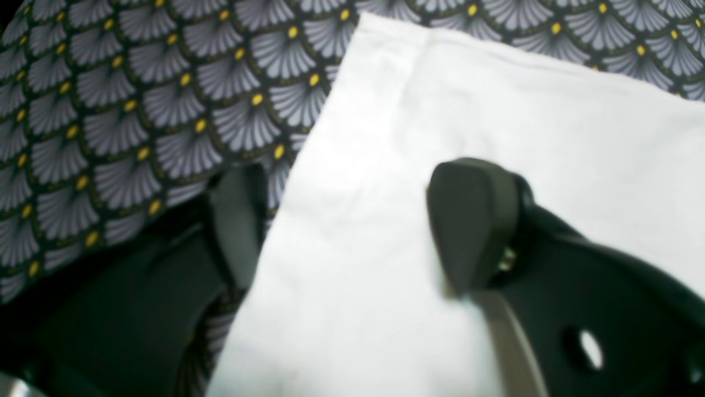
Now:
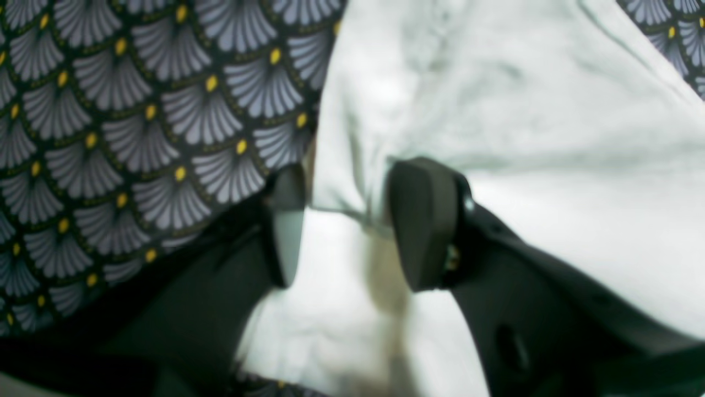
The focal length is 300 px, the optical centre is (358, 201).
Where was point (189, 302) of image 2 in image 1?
on the gripper
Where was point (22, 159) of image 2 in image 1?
out of view
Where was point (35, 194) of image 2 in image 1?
out of view
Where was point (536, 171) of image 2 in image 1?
out of view
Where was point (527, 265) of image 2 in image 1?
on the gripper
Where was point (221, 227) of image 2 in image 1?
on the gripper
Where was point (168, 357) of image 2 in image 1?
on the gripper
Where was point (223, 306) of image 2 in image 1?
on the gripper
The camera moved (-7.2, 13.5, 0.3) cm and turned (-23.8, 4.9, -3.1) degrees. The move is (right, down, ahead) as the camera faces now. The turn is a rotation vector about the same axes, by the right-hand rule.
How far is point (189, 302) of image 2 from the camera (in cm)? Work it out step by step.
In image 1: it moves with the camera, so can't triangulate
Depth by eye ≈ 6.3 cm
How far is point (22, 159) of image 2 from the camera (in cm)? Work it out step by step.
In image 1: out of view, so can't triangulate
Depth by eye ≈ 12.5 cm
